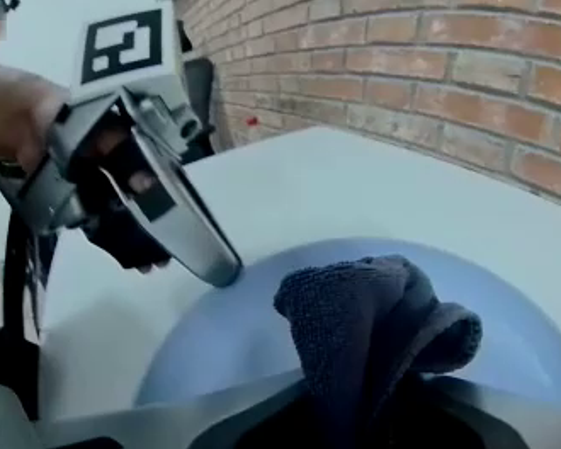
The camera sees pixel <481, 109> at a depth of 28.6 centimetres.
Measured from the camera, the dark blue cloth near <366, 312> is 6.3 centimetres away.
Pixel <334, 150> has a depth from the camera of 47.4 centimetres.
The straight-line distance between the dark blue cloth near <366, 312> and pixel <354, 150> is 44.6 centimetres.
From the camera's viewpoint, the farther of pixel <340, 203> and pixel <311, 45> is pixel <311, 45>.
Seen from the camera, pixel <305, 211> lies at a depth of 32.0 centimetres.
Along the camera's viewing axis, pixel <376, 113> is 47.4 centimetres out.
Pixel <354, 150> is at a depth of 46.2 centimetres.
